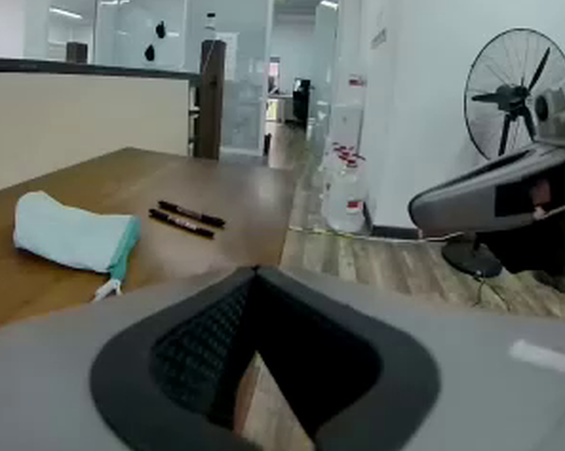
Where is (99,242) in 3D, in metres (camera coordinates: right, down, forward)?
(-0.246, 0.036, 0.362)

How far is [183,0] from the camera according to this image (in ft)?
9.750

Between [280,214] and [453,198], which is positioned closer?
[453,198]

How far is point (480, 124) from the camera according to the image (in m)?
1.368

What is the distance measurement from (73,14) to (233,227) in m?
4.347

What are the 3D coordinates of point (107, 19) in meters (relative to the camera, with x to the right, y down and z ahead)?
(-2.624, -2.870, 3.008)

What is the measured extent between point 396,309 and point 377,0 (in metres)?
2.922

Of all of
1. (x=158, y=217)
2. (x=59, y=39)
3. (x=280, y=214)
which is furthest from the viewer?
(x=59, y=39)

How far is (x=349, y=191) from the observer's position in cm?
211.2

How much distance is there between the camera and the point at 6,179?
1.549 feet

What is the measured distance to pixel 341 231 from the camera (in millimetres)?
2219

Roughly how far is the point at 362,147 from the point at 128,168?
2382mm

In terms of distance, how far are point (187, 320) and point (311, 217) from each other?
231.3 cm

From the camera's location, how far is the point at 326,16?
10.728ft

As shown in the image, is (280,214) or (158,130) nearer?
(280,214)

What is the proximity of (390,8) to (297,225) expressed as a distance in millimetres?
1777

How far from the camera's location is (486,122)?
1.375 m

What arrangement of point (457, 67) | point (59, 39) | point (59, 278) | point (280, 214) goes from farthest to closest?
point (59, 39) → point (457, 67) → point (280, 214) → point (59, 278)

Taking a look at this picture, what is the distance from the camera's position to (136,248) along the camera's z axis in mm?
410

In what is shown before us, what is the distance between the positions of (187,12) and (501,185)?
4327 millimetres

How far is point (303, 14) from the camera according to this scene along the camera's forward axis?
350.9 centimetres

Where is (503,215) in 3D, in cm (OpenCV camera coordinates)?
(11.9, 0.2, 14.0)

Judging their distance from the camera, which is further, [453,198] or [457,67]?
[457,67]
